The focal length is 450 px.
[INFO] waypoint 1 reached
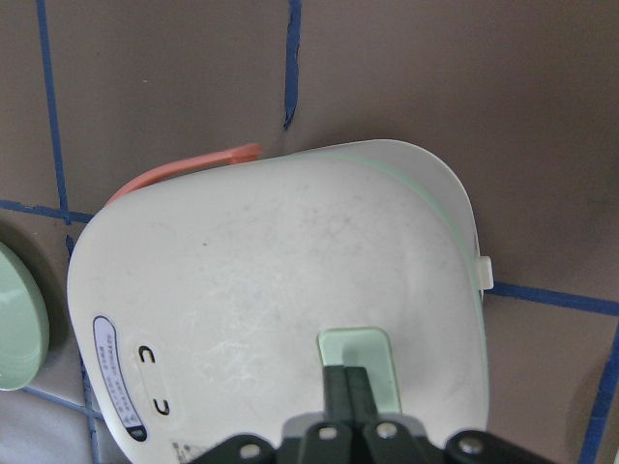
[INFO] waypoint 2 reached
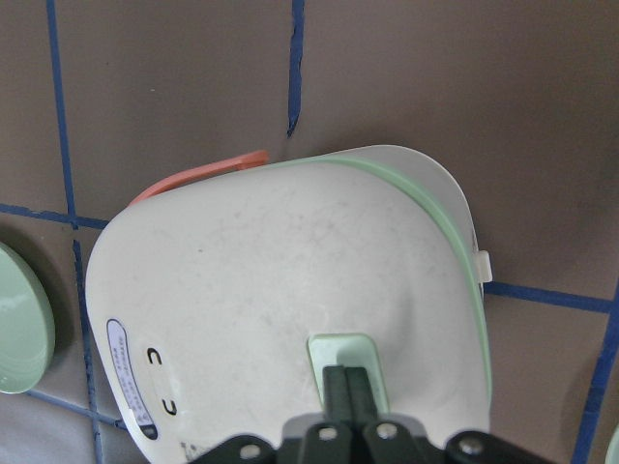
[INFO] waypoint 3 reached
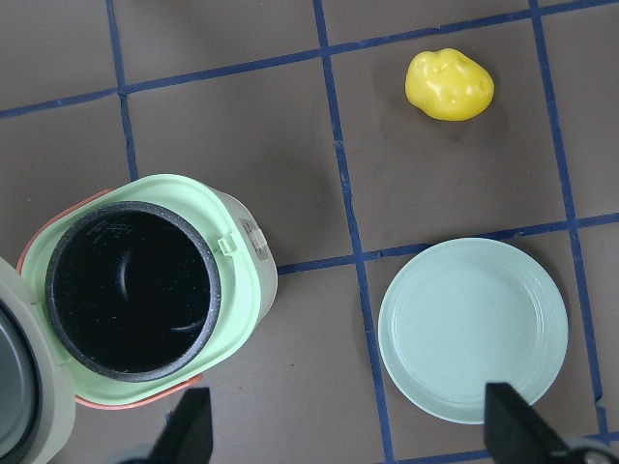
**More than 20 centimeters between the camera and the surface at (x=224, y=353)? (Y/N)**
Y.

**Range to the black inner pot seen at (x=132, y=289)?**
About 45.6 centimeters.

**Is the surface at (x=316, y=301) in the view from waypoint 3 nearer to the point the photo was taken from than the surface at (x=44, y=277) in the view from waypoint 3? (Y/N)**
N.

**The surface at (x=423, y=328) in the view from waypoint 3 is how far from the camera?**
About 50.5 centimeters.

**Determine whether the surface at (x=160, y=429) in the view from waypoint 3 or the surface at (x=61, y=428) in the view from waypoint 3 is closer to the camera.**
The surface at (x=61, y=428) in the view from waypoint 3.

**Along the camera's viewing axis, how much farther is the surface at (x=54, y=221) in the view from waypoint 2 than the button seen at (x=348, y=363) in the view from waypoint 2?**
About 31.2 centimeters.

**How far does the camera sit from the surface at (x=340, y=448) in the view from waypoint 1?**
About 10.7 centimeters.

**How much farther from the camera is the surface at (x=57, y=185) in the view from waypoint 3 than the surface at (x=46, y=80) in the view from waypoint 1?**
12.4 centimeters.

